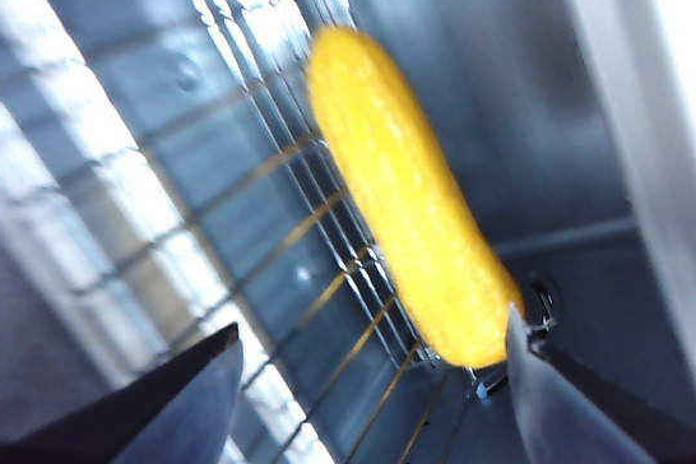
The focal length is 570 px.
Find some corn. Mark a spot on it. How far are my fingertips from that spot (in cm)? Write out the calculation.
Where the fingertips would meet: at (379, 338), depth ≈ 13.4 cm
Corn: at (408, 216), depth ≈ 20.1 cm
Forward = object depth - fingertip depth = 20.1 - 13.4 = 6.7 cm
Right of the fingertips ≈ 1.0 cm
Down from the fingertips ≈ -3.0 cm
Total distance = √(forward² + right² + down²) = √(6.7² + 1.0² + (-3.0)²) = 7.4 cm
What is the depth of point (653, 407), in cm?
7.2
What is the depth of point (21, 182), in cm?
19.5
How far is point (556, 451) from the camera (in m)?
0.081
